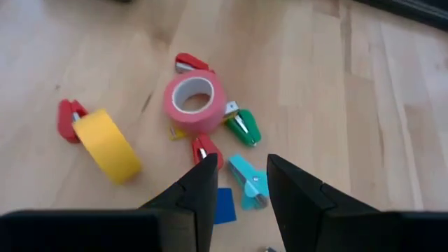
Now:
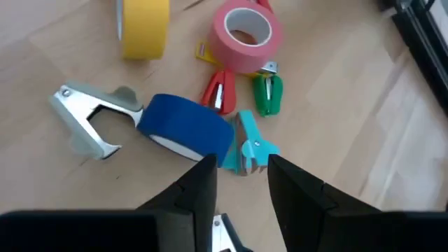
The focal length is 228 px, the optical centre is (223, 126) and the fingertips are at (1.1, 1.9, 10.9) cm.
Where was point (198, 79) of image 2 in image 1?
[184, 156]
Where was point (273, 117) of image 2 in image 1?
[260, 142]
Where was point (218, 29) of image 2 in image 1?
[172, 113]
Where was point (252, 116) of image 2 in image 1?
[241, 157]
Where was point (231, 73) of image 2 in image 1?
[205, 135]
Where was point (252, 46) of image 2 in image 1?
[204, 108]
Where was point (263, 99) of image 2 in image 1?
[242, 134]
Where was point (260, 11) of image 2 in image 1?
[195, 75]
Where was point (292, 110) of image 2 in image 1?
[274, 123]
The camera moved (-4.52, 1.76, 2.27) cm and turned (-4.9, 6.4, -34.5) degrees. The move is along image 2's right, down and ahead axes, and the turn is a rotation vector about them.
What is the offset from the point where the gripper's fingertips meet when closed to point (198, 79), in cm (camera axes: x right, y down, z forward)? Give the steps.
Same point in image 1: (184, 156)
Lens distortion: small
Without the rotation = (184, 156) rotated by (4.9, -6.4, 34.5) degrees = (154, 102)
Disparity in x = 154 - 198 = -44 px
Pixels from centre = 154 - 223 = -69 px
Depth = (focal length * move right - pixels from centre * move ahead) / disparity = (228 * (-4.52) - (-69) * 2.27) / (-44) = (-1030.56 - (-156.63)) / (-44) = -873.93 / (-44) = 19.9 cm
Right of the camera = (x - centre x) * depth / focal length = (198 - 223) * 19.9 / 228 = -2.2 cm
Down from the camera = (y - centre y) * depth / focal length = (79 - 126) * 19.9 / 228 = -4.1 cm
From the fingertips = (right, down, depth) - fingertips = (-2.2, -4.1, 19.9) - (1.1, 1.9, 10.9) = (-3.3, -6.0, 9.0) cm
Would closing now pinch that exact spot? no
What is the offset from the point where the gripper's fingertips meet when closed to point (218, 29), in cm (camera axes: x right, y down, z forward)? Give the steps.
Same point in image 1: (172, 113)
Lens distortion: small
Without the rotation = (172, 113) rotated by (4.9, -6.4, 34.5) degrees = (168, 58)
Disparity in x = 168 - 218 = -50 px
Pixels from centre = 168 - 223 = -55 px
Depth = (focal length * move right - pixels from centre * move ahead) / disparity = (228 * (-4.52) - (-55) * 2.27) / (-50) = (-1030.56 - (-124.85)) / (-50) = -905.71 / (-50) = 18.1 cm
Right of the camera = (x - centre x) * depth / focal length = (218 - 223) * 18.1 / 228 = -0.4 cm
Down from the camera = (y - centre y) * depth / focal length = (29 - 126) * 18.1 / 228 = -7.7 cm
From the fingertips = (right, down, depth) - fingertips = (-0.4, -7.7, 18.1) - (1.1, 1.9, 10.9) = (-1.5, -9.6, 7.2) cm
Would closing now pinch that exact spot? no
